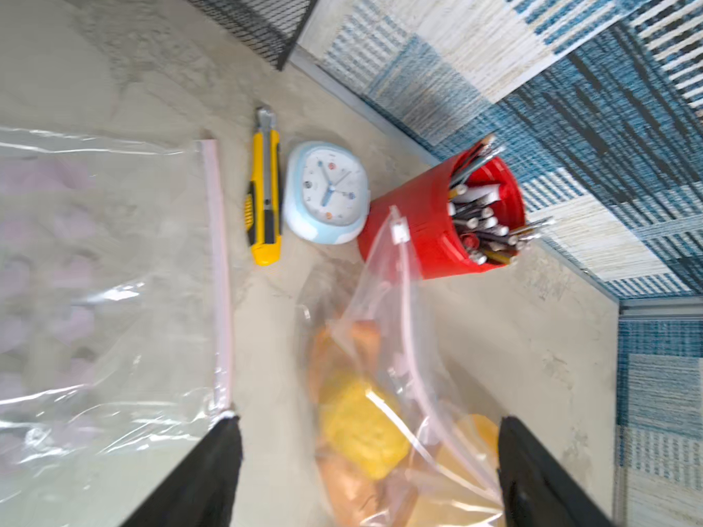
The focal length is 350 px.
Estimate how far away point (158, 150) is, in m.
0.323
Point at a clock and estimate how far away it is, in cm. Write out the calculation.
Location: (325, 210)
Opposite edges: (323, 243), (330, 143)
Apparent span = sqrt((330 - 323)^2 + (243 - 143)^2) = 100 px
Physical span ≈ 10.2 cm
Depth = focal length * physical span / apparent span = 350 * 10.2 / 100 = 35.7 cm
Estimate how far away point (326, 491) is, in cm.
31.7
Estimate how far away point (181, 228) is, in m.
0.320
